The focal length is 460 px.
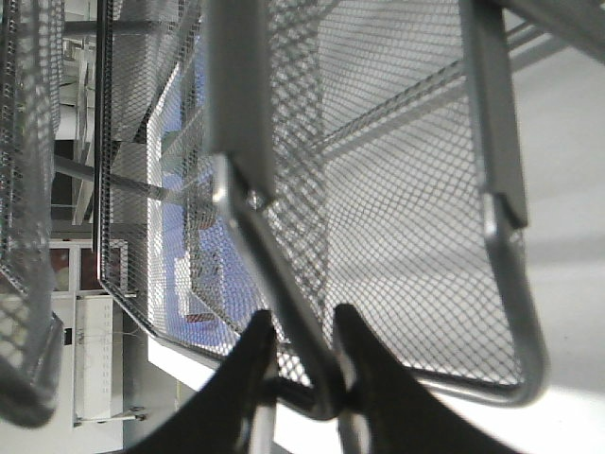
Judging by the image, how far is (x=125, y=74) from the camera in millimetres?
330

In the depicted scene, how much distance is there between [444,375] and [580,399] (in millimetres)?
50

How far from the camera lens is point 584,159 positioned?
15.9 cm

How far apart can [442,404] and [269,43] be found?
0.216 ft

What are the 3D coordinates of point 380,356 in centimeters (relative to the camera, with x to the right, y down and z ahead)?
(1.5, 2.6, 8.7)

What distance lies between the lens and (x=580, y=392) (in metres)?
0.16

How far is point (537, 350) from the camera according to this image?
0.371 ft

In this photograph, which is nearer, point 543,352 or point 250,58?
point 250,58

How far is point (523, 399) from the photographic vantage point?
11.8 cm

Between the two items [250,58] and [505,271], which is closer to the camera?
[250,58]

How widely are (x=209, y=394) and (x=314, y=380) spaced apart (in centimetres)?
2.0

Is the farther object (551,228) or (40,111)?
(40,111)

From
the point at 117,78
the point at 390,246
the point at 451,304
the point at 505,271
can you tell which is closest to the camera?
the point at 505,271

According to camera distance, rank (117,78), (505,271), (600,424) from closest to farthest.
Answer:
1. (505,271)
2. (600,424)
3. (117,78)

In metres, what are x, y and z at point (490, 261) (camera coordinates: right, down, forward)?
(0.043, 0.010, 0.105)

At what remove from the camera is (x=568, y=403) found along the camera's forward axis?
162mm

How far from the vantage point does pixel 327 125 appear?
11.57 inches

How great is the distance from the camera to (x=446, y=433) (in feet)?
0.21

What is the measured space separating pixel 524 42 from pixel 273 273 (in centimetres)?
15.6

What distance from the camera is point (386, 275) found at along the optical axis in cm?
24.8

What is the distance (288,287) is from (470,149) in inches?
5.23

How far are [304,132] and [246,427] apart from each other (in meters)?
0.08

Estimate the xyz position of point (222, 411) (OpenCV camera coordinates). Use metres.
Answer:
(-0.012, 0.030, 0.071)
